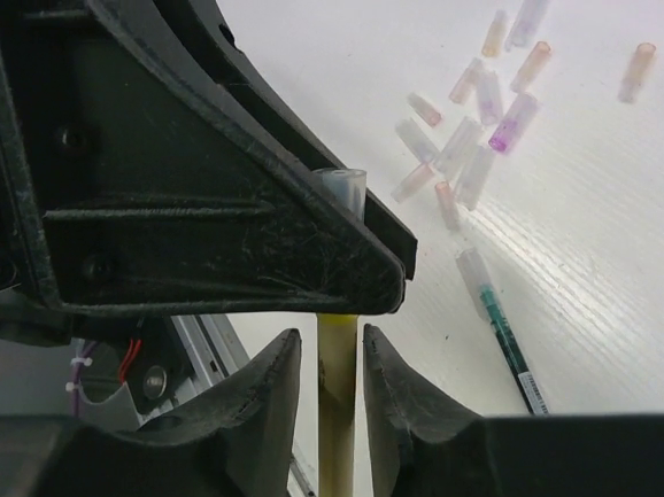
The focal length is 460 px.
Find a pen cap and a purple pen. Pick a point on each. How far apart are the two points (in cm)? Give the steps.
Pen cap: at (471, 264), depth ≈ 29.2 cm
Purple pen: at (524, 106), depth ≈ 30.1 cm
Difference across the image ≈ 11.3 cm
Depth difference = 30.1 − 29.2 = 0.9 cm
Straight-line distance = √(difference across the image² + depth difference²) = √(11.3² + 0.9²) = 11.3 cm
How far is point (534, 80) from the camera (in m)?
0.302
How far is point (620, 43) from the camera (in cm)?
27.9
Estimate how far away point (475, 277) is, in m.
0.289
